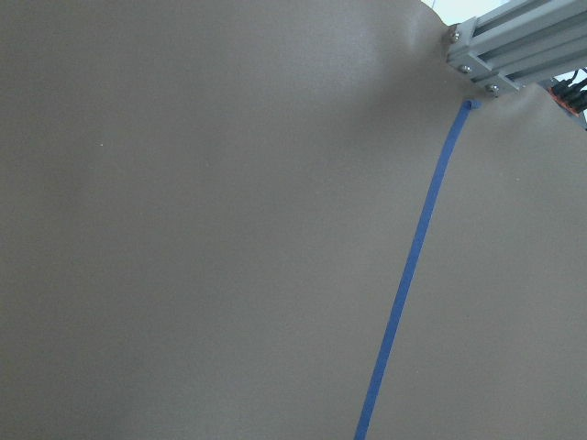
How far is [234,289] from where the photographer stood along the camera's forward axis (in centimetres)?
28.4

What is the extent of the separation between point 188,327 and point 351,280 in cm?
12.2

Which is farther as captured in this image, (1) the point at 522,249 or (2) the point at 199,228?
(1) the point at 522,249

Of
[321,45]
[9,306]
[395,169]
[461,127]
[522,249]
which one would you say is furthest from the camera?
[522,249]

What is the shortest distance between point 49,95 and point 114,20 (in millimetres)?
59

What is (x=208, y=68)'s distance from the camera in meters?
0.274

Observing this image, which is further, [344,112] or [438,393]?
[438,393]

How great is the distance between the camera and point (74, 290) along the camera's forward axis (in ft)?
0.811

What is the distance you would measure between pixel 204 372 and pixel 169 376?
0.023m

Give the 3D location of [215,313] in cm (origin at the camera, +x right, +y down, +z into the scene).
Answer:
(-5.1, 6.0, 28.0)

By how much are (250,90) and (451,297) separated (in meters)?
0.233

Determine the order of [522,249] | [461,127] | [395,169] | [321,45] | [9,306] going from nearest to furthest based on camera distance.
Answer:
[9,306] → [321,45] → [395,169] → [461,127] → [522,249]

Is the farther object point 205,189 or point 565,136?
point 565,136

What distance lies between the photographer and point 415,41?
33.5 cm

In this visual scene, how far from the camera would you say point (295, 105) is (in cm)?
29.8

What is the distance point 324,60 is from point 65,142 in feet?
0.588

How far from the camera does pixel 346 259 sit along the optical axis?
0.317 metres

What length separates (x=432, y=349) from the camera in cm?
35.0

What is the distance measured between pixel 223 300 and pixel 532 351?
11.85 inches

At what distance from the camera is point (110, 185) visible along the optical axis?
253 millimetres

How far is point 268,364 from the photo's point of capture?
0.295m

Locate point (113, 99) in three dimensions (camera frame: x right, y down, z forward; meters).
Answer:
(-0.107, -0.073, 0.253)

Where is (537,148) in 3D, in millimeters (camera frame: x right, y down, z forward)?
(226, -68, 393)
